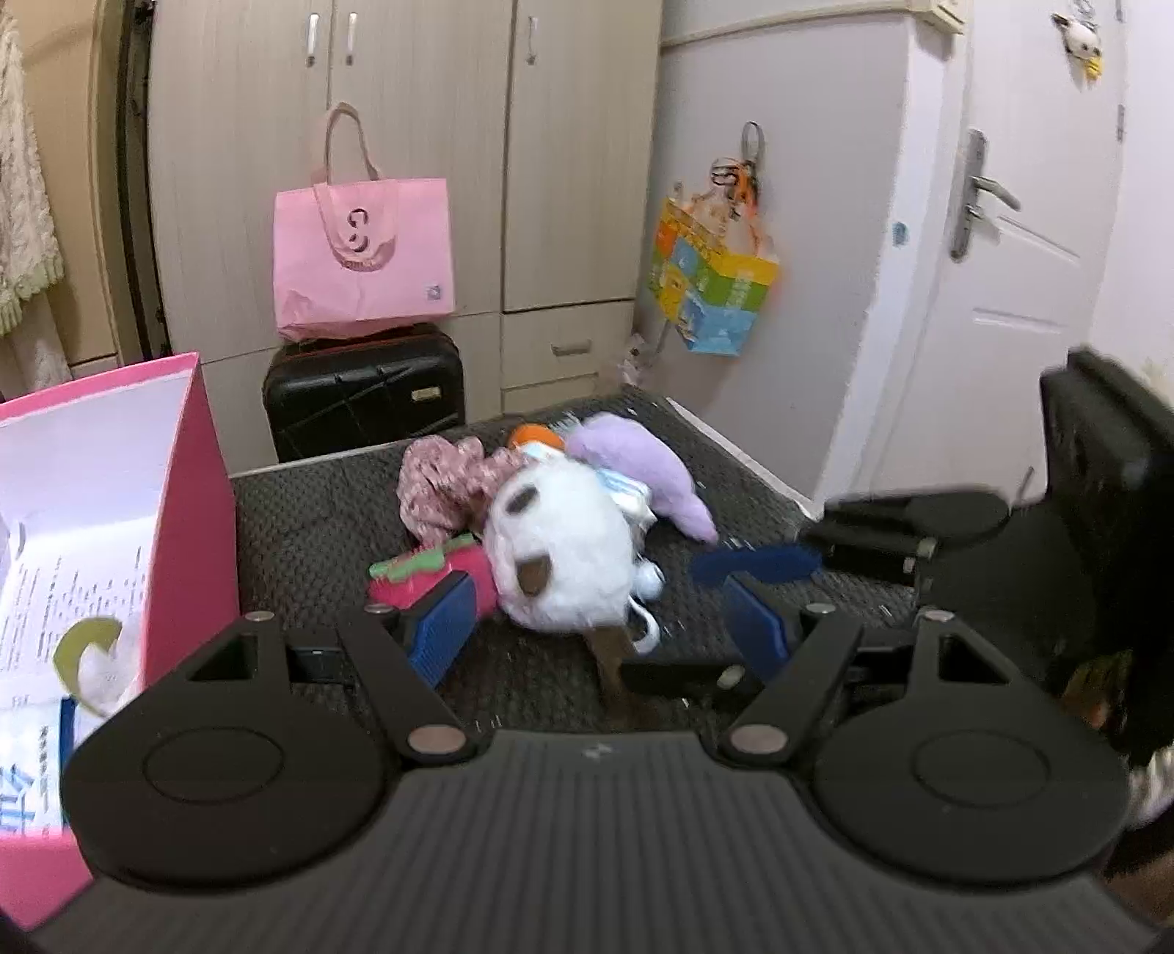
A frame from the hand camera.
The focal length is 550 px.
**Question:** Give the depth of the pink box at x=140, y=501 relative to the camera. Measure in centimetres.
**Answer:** 27.0

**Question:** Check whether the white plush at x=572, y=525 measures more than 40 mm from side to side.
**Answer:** yes

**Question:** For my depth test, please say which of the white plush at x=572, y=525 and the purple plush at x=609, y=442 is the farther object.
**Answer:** purple plush

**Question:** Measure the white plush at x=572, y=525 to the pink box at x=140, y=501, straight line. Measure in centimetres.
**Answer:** 29.3

